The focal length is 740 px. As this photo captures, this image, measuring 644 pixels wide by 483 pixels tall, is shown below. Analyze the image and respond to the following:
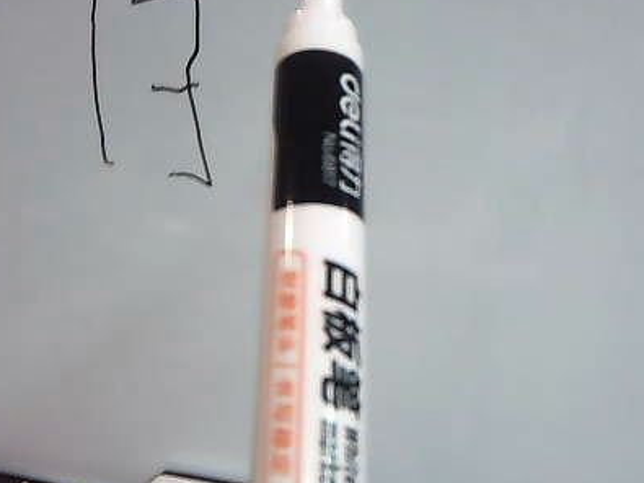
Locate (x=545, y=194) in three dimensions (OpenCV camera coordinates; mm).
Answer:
(160, -34, 524)

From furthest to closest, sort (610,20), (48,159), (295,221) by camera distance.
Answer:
(48,159) > (610,20) > (295,221)

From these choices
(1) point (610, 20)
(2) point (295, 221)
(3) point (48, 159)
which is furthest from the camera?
(3) point (48, 159)

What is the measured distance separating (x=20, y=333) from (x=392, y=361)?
1.172 feet

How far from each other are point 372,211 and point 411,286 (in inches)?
2.68

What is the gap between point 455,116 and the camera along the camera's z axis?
1.719ft

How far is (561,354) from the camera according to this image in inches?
22.22

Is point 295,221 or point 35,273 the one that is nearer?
point 295,221

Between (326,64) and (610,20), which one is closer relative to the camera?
(326,64)

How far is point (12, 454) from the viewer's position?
0.784m

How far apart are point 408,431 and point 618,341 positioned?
0.641ft

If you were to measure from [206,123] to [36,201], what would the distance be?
0.180 m

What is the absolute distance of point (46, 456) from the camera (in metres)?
0.771

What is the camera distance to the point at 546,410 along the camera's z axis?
0.585 metres

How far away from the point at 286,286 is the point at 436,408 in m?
0.545

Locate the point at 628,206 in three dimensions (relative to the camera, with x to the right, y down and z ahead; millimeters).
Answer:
(215, -25, 509)

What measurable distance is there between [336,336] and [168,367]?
614 millimetres

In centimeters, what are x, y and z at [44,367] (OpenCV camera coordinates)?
(-26.3, 12.1, 72.8)

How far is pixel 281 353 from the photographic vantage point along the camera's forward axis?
0.306 feet

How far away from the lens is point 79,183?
25.16 inches

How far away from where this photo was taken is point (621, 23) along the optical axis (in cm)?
47.0

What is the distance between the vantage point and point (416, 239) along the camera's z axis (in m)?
0.567

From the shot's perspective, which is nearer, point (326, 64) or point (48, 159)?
point (326, 64)
